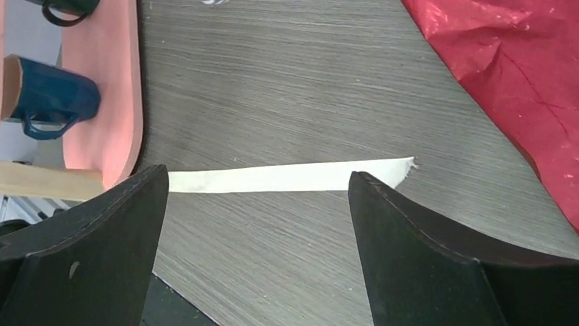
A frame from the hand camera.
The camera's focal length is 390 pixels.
> With x growing to the right, is centre_x minus the blue mug's x less than zero?
no
> To close the horizontal gap between the blue mug and the gripper by moving only the blue mug, should it be shifted left or right?
right
